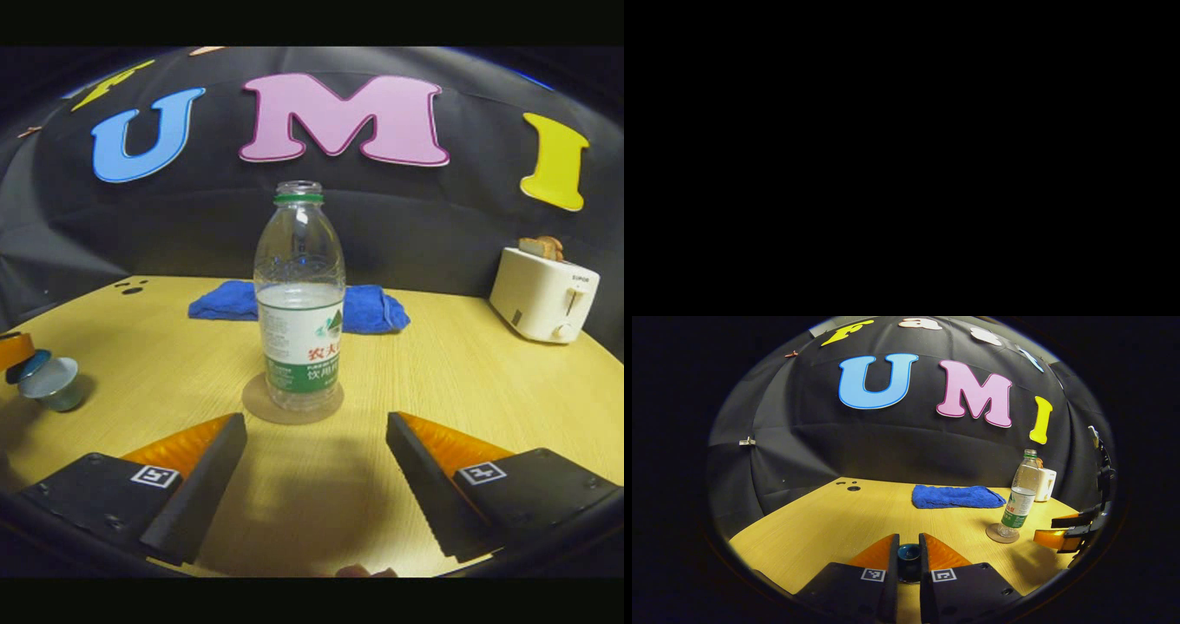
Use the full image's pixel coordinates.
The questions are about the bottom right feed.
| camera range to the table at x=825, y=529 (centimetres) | 25.3 |
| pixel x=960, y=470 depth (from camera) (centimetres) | 56.8 |
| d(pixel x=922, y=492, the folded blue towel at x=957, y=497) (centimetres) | 12.6 |
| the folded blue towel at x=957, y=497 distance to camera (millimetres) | 446 |
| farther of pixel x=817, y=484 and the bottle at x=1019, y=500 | pixel x=817, y=484 |
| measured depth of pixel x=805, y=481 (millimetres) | 572 |
